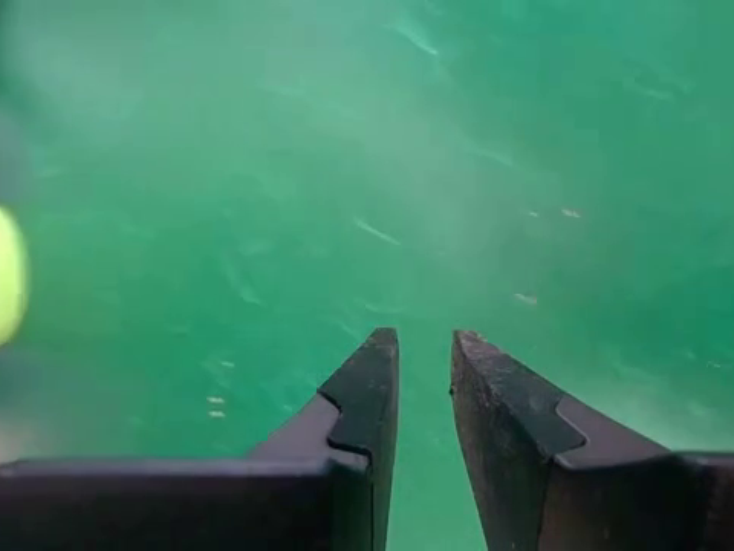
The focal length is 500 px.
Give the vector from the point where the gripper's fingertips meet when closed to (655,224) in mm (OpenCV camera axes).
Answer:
(72, -34, 38)

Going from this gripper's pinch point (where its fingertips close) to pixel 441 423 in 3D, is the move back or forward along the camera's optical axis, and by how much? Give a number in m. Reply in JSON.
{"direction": "forward", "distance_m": 0.078}

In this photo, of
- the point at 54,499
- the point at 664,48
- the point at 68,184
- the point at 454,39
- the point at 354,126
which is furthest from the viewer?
the point at 68,184

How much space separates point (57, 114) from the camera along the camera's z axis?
0.34 m

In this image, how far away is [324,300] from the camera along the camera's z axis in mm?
217

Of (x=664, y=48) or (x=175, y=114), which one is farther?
(x=175, y=114)

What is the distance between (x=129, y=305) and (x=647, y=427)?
272 mm

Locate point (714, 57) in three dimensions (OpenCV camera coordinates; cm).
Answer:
(10.0, -6.2, 13.7)

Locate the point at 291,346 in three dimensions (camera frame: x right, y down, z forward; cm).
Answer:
(-3.4, 3.2, 22.8)

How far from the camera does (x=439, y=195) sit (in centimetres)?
18.5

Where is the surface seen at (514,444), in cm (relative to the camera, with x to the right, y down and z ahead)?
(2.0, 2.3, 6.7)

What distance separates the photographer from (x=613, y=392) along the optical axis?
15.3cm

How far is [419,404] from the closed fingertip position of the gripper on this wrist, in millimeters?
90

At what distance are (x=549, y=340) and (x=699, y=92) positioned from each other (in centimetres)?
8.7

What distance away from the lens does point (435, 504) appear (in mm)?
189

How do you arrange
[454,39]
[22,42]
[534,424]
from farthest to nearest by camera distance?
[22,42] > [454,39] > [534,424]

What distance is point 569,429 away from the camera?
63mm

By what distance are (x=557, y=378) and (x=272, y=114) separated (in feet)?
0.55

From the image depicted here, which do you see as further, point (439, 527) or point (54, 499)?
point (439, 527)

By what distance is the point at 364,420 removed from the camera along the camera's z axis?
67 millimetres

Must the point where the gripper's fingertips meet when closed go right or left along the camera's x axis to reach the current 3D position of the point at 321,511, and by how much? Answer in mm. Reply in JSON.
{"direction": "left", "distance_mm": 19}

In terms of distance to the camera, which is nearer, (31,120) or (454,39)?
(454,39)

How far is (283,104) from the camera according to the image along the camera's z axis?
227 mm

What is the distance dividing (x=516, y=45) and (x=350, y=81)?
0.07m

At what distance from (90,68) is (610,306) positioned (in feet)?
1.07

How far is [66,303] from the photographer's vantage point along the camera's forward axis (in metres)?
0.34

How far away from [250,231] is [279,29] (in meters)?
0.09
